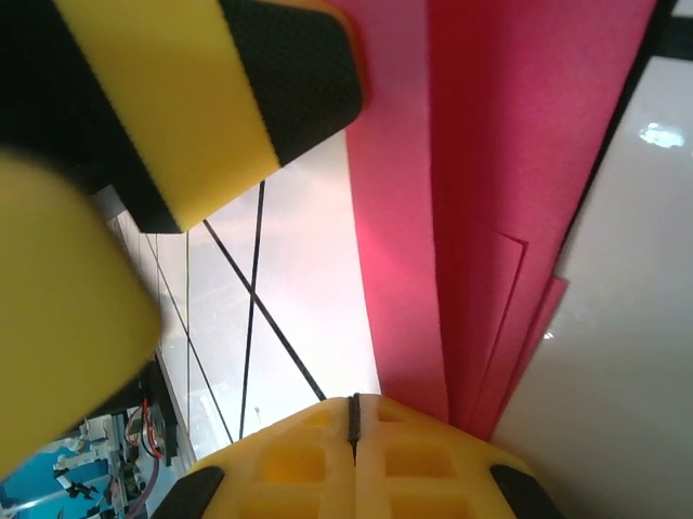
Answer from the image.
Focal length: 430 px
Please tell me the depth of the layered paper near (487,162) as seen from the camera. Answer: 0.065m.
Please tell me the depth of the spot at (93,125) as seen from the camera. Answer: 0.062m.
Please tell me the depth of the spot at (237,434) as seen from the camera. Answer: 0.212m.
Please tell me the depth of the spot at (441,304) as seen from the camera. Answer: 0.072m.
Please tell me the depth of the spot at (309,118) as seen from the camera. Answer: 0.069m.
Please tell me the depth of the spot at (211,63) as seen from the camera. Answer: 0.064m.
